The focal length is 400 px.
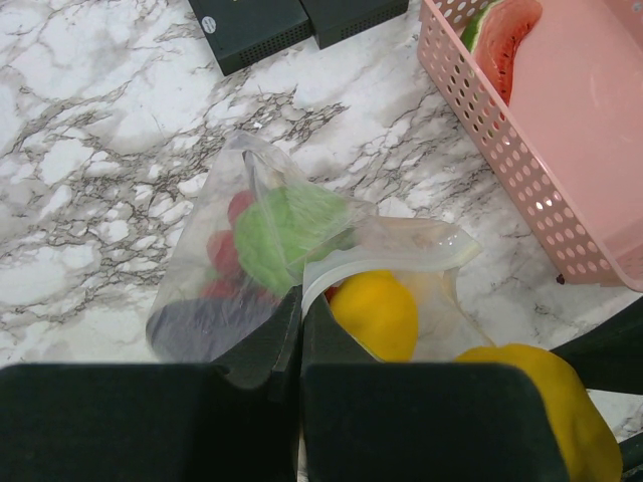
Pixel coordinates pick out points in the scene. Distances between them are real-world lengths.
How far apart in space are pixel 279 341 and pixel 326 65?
1.219 feet

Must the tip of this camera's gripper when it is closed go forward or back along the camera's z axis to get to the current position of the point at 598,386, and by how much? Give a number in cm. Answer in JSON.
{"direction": "forward", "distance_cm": 4.4}

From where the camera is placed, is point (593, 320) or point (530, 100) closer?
point (593, 320)

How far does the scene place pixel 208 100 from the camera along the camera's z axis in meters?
0.401

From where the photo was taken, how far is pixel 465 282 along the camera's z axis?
0.356m

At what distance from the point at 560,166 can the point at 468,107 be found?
0.356 ft

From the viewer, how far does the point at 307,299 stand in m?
0.128

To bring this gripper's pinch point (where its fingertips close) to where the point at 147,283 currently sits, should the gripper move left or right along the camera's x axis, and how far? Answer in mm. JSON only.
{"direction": "left", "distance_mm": 162}

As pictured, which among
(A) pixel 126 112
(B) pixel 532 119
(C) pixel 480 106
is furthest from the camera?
(A) pixel 126 112

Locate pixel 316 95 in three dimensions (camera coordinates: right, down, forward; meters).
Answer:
(-0.008, -0.151, 0.395)

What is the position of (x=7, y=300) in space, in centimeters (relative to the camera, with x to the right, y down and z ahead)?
(-30.7, 5.3, 37.6)

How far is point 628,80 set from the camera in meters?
0.379

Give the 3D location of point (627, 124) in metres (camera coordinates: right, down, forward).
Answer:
(0.289, -0.116, 0.372)

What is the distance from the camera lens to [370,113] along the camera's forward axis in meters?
0.389

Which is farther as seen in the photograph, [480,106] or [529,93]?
[529,93]

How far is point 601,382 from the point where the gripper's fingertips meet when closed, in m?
0.155

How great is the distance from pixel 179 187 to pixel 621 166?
422 millimetres

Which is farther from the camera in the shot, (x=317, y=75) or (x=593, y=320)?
(x=317, y=75)

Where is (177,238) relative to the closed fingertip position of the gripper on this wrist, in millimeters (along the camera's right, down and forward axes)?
(-135, -26, 228)

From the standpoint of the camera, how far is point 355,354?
0.271ft

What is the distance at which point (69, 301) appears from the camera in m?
0.373

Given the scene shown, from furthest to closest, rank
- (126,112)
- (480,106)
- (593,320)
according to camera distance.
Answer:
(126,112) > (593,320) > (480,106)

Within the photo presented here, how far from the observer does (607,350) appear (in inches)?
6.84

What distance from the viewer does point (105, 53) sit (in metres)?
0.417

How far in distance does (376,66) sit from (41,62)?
0.358m

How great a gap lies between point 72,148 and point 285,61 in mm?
236

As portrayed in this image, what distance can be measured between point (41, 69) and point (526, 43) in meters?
0.507
